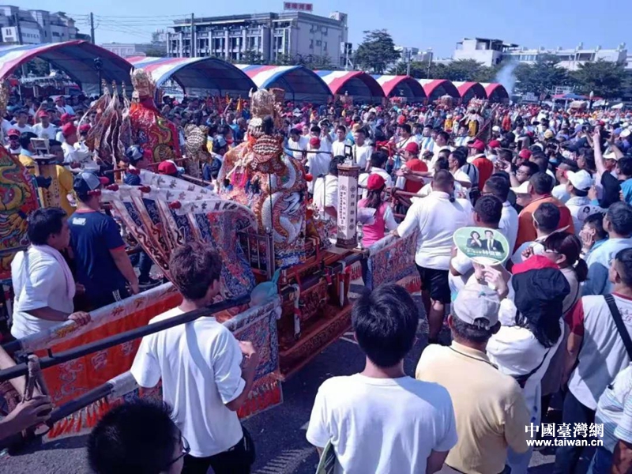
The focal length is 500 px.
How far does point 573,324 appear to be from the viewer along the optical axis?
2689mm

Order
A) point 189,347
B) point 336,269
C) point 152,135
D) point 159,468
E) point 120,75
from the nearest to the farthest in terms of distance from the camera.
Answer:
point 159,468
point 189,347
point 336,269
point 152,135
point 120,75

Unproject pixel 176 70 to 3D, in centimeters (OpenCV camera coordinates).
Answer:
(-608, -726, 2173)

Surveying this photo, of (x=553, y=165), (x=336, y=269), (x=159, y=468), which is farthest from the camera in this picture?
(x=553, y=165)

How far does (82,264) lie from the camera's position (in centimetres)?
359

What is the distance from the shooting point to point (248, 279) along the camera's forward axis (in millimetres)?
3607

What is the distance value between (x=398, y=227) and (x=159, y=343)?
2.91 m

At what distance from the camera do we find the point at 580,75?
52.4 m

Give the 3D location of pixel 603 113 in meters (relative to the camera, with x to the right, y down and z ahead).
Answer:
(17.71, -7.60, 30.64)

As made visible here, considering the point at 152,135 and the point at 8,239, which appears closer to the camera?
the point at 8,239

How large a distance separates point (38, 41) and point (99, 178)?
83.4 m

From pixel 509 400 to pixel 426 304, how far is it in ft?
9.44

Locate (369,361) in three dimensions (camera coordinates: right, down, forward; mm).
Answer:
(187, 436, 1745)

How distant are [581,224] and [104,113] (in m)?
5.16

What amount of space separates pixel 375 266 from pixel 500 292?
1.98 m

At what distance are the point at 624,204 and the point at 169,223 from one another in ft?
10.6

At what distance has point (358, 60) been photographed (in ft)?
180

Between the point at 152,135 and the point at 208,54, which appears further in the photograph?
the point at 208,54

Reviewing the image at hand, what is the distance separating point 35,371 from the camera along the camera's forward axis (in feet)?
5.11

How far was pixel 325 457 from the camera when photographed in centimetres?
174

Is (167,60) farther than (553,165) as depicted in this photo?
Yes

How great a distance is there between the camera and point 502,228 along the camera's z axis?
14.3ft

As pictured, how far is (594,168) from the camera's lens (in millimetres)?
6621
